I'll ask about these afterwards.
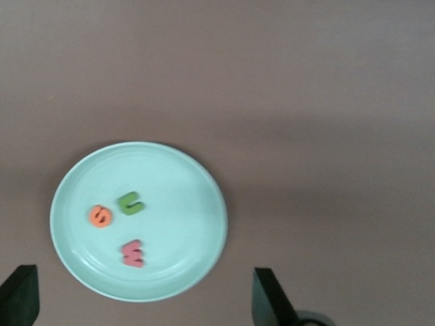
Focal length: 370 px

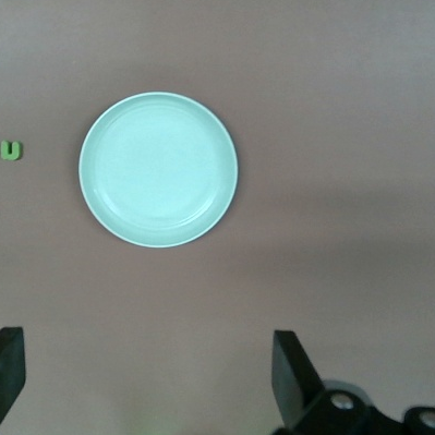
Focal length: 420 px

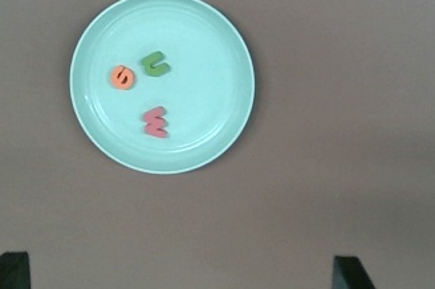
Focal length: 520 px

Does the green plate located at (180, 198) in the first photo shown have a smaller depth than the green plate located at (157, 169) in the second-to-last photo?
Yes.
